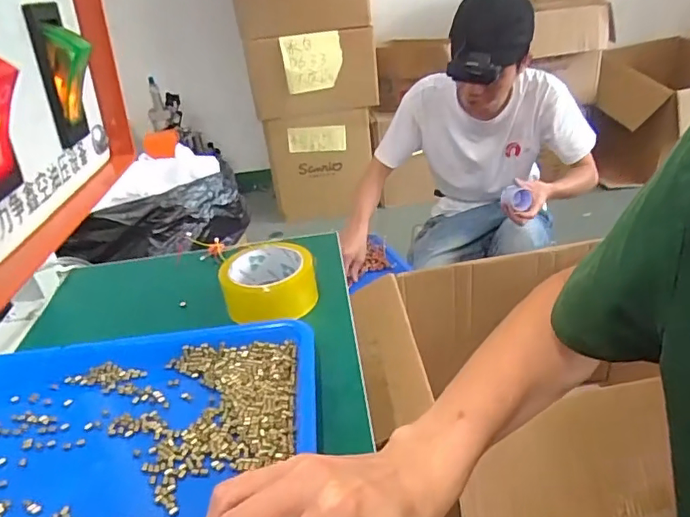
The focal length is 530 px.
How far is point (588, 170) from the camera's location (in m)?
1.260

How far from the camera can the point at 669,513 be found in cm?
73.4

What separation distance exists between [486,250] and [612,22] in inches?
41.95

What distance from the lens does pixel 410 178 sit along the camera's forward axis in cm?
144.3

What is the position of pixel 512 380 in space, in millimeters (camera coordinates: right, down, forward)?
(116, 84, 357)

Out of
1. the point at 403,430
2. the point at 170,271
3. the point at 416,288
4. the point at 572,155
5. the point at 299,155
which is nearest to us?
the point at 403,430

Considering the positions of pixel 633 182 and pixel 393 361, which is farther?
pixel 633 182

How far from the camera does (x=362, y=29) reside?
1884 millimetres

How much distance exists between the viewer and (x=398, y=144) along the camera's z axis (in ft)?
4.407

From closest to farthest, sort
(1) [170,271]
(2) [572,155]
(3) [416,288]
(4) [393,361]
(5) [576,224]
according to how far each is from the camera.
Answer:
(1) [170,271]
(4) [393,361]
(3) [416,288]
(2) [572,155]
(5) [576,224]

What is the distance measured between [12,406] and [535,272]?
0.965 metres

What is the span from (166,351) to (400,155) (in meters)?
0.980

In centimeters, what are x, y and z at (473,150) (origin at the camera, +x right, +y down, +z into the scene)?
(32.9, -27.5, 131.9)

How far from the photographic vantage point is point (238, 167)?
2.480m

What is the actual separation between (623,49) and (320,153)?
1.210 m

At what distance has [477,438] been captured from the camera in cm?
32.6

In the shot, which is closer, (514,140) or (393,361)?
(393,361)

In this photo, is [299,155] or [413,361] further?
[299,155]

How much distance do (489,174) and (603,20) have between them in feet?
3.022

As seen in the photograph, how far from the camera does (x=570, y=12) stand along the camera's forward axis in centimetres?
169.0

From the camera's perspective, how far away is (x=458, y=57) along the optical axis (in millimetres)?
987

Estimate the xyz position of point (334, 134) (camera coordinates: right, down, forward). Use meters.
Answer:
(-0.037, -0.501, 2.126)

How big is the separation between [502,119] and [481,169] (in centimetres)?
13.7
